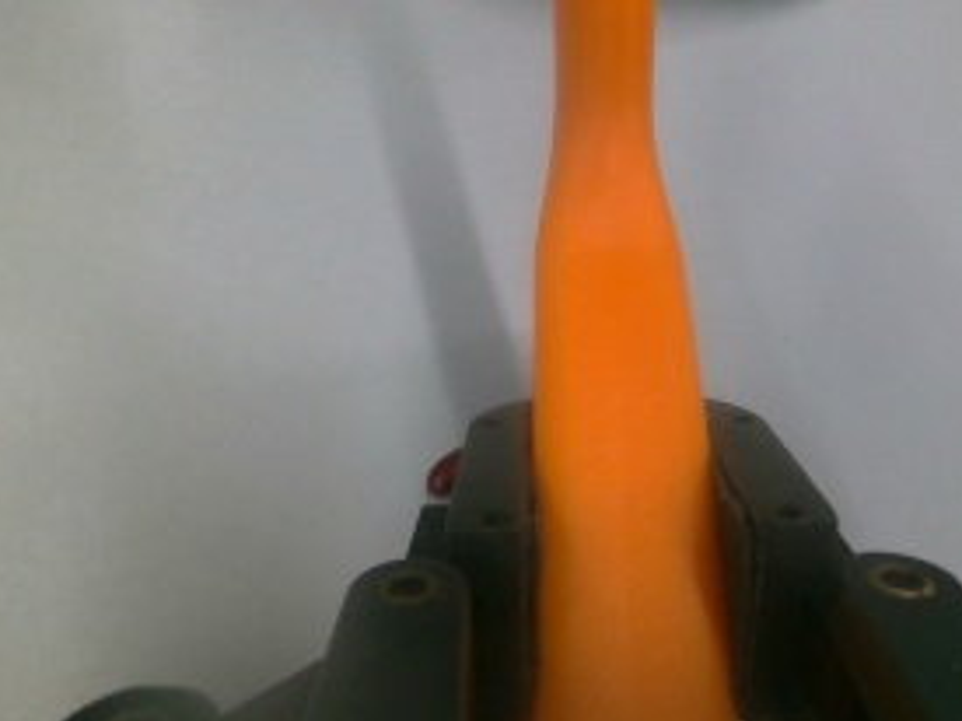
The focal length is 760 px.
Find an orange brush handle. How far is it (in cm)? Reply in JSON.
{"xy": [634, 712], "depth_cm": 7.4}
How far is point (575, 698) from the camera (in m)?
0.076
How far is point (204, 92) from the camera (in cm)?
20.1
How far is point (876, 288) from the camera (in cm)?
19.3
